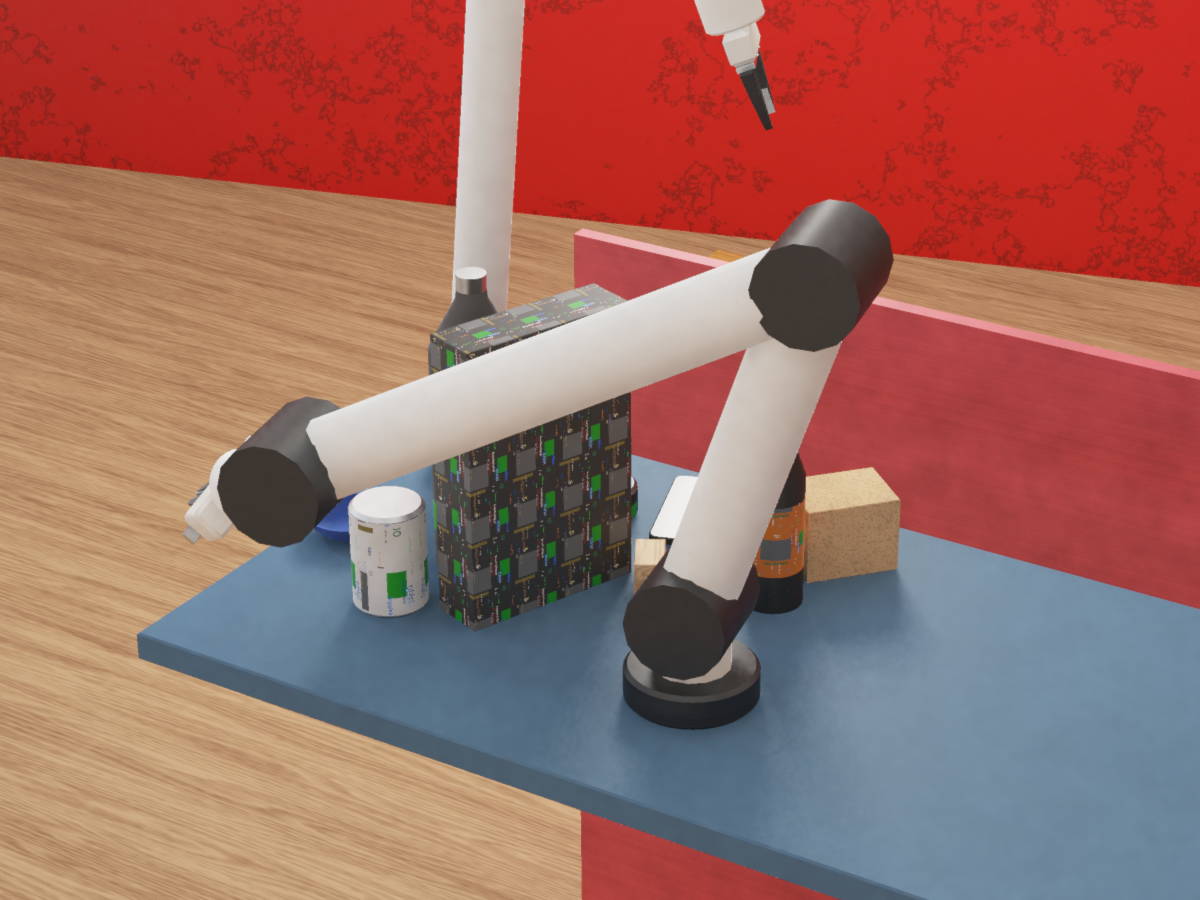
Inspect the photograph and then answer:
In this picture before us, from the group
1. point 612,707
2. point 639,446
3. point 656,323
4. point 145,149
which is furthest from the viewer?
point 145,149

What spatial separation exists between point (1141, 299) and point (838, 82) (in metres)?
0.744

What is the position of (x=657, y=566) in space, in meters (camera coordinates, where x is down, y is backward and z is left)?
(0.106, -2.645, -0.052)

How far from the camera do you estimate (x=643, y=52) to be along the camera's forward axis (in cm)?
594.9

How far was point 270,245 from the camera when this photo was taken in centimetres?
604.3

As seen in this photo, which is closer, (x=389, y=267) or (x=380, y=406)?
(x=380, y=406)

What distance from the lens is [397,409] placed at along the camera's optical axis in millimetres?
2492

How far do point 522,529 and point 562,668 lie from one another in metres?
0.145

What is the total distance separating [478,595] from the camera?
9.119ft

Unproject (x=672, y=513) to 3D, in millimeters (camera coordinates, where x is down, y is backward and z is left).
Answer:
(65, -2992, -75)

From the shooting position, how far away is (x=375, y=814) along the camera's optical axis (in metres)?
4.147

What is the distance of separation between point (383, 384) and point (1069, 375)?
2.531 m

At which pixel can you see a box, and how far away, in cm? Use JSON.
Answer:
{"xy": [532, 485], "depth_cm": 277.2}

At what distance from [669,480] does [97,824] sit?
1406mm

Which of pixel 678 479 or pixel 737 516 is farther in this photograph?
pixel 678 479

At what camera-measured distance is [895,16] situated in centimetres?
575.7

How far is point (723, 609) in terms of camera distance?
8.499 ft

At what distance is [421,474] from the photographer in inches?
121.77
